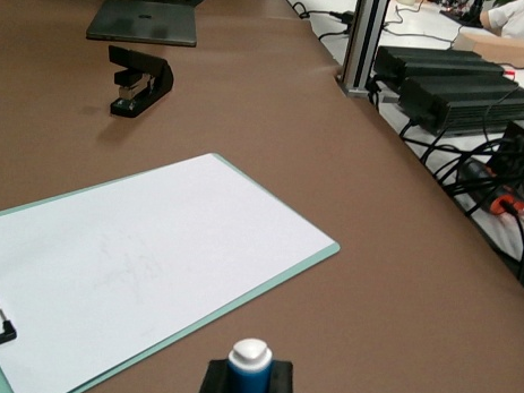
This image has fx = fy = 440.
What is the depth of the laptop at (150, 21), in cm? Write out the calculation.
Physical size ≈ 21.2 cm
Opposite edges: (94, 18), (194, 25)
Size in the image = √((194 − 94)² + (25 − 18)²) = 100 px
Depth = focal length × physical size ÷ size in the image = 440 × 21.2 ÷ 100 = 93.3 cm
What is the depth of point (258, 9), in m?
1.25
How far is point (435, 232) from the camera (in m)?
0.49
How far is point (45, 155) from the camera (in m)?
0.50
